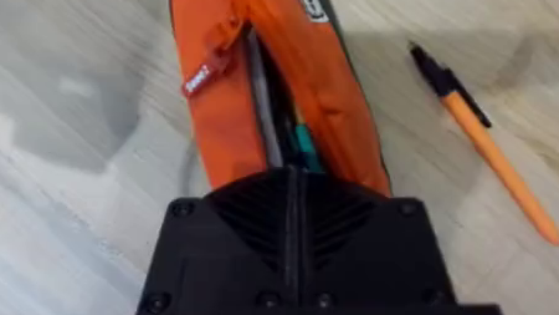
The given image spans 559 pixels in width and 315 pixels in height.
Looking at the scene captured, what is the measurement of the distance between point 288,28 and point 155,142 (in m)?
0.139

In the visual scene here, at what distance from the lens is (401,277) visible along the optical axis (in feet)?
0.389

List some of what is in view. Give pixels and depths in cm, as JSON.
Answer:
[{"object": "orange pen", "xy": [491, 147], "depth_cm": 26.5}]

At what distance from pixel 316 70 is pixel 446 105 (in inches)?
4.21

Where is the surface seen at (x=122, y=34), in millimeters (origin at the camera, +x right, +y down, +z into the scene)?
(-98, -77, 283)

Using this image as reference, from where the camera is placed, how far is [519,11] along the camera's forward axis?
0.832ft

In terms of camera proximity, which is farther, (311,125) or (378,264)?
(311,125)

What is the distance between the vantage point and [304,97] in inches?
7.65

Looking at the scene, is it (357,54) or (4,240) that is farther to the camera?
(4,240)

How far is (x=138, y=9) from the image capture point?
0.916 feet

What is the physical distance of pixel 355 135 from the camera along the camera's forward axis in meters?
0.205

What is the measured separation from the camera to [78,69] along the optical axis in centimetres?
29.1

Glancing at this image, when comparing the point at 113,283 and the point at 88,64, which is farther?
the point at 113,283

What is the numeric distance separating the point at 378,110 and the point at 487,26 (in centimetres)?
7.8

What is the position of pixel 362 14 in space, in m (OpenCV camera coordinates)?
(0.049, -0.084, 0.264)

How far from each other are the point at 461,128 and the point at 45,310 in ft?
1.006

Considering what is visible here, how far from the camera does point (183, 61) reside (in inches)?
9.10

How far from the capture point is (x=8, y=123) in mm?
304
